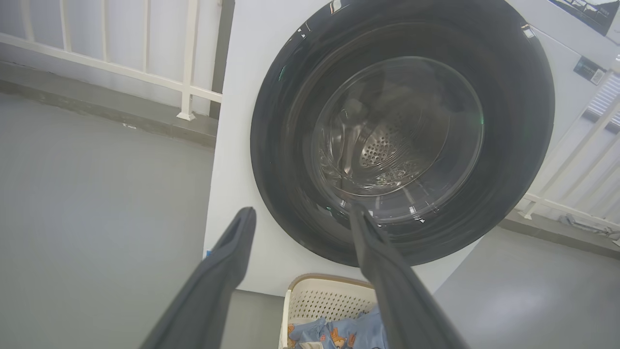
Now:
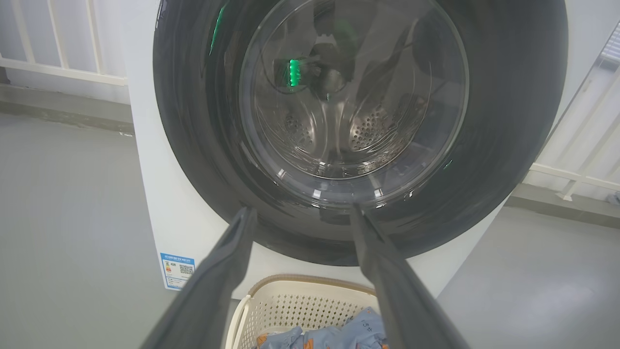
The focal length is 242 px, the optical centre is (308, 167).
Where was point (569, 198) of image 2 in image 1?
[529, 216]
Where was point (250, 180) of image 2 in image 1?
[306, 193]
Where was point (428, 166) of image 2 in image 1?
[446, 192]
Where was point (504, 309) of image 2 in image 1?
[478, 309]
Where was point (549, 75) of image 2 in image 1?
[544, 139]
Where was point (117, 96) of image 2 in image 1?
[121, 85]
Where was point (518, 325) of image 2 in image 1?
[489, 322]
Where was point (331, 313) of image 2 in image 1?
[346, 307]
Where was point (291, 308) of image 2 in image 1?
[314, 302]
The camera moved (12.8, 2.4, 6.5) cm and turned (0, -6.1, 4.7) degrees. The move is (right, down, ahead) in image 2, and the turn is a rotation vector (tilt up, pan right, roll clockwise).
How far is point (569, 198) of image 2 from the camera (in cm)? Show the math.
Match in image 1: (529, 216)
Lens distortion: too large to triangulate
Estimated depth: about 113.2 cm
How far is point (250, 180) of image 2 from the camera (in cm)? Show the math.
Match in image 1: (306, 193)
Lens distortion: small
With the camera's turn undone = (306, 193) rotated by (0, 6.1, -4.7) degrees = (334, 192)
Disparity in x = 334 - 250 = 84 px
Pixels from centre = 334 - 308 = 26 px
Depth = (focal length * move right - pixels from centre * move ahead) / disparity = (242 * 12.8 - 26 * 6.5) / 84 = (3097.6 - 169) / 84 = 2928.6 / 84 = 34.9 cm
